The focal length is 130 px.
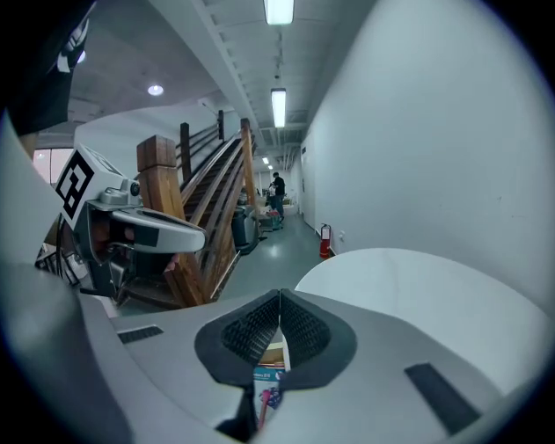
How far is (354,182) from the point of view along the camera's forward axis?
1092 mm

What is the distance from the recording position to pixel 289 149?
4.540 metres

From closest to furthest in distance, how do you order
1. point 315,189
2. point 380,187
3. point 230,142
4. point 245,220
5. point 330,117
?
point 380,187
point 330,117
point 230,142
point 245,220
point 315,189

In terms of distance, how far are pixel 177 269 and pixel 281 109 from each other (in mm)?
2715

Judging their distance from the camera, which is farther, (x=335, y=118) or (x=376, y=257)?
(x=335, y=118)

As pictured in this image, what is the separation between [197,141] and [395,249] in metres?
4.320

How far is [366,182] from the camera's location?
913 mm

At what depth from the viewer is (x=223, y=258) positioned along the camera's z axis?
152.9 cm

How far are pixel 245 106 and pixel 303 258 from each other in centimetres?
279.3

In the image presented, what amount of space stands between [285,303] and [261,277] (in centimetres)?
162.1

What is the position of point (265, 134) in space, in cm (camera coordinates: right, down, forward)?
(-37.1, -259.0, 352.2)

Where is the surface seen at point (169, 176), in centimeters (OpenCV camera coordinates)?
(-55.7, -23.8, 56.3)

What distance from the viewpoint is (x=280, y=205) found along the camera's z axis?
4507 millimetres

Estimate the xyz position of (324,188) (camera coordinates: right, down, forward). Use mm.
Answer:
(741, -536, 2027)

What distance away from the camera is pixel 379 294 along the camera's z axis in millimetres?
227

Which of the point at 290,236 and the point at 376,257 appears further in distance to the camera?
the point at 290,236

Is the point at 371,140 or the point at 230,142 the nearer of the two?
the point at 371,140

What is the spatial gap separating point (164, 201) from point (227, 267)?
1276 mm

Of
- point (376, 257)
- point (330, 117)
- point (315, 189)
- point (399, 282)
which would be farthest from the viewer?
point (315, 189)

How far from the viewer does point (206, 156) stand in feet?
11.922

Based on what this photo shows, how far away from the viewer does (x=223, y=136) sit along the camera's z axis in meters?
4.307

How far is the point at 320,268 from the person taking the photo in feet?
1.161

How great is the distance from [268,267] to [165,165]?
1.602 m
